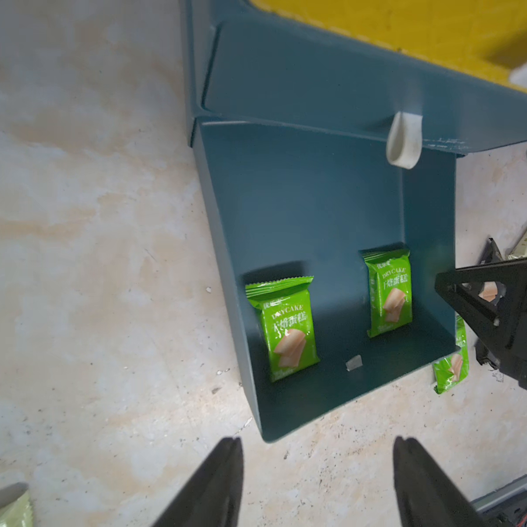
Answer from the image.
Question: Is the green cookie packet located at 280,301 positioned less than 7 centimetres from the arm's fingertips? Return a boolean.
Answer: False

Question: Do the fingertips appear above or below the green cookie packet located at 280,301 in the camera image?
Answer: Below

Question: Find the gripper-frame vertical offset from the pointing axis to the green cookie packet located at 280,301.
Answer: 2.9 centimetres down

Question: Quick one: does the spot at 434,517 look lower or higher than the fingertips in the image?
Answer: Lower

